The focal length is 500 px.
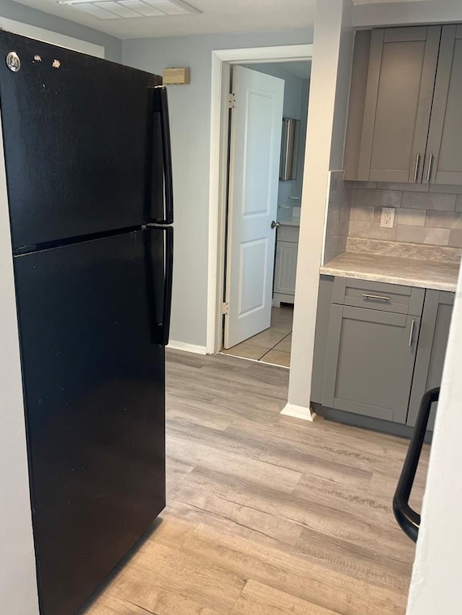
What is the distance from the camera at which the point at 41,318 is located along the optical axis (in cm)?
133

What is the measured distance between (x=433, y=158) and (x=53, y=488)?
2.50m

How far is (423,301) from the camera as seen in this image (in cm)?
263

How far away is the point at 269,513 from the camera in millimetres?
2243

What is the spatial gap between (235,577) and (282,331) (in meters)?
2.83

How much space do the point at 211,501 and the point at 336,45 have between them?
7.70ft

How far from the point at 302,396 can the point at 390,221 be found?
1266 mm

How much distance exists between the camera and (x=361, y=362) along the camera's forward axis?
2851mm

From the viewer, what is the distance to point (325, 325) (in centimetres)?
289

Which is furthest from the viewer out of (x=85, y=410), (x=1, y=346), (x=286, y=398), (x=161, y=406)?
(x=286, y=398)

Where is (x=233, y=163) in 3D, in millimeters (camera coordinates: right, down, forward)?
(18, -1082, 3690)

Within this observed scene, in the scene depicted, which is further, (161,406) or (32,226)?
(161,406)

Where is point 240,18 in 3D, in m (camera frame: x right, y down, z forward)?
(0.06, -1.75, 2.95)

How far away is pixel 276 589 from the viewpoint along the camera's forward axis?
72.9 inches

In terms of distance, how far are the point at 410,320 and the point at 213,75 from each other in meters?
2.16

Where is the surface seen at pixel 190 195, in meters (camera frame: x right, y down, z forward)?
(-0.31, -0.85, 3.73)

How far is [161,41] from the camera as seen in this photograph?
11.7 ft

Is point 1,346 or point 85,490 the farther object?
point 85,490

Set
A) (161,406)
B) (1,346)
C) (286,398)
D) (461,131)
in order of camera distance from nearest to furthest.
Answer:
(1,346) → (161,406) → (461,131) → (286,398)

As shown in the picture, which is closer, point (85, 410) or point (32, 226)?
point (32, 226)

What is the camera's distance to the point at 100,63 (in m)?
1.41

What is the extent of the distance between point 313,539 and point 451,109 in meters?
2.29

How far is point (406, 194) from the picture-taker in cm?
314
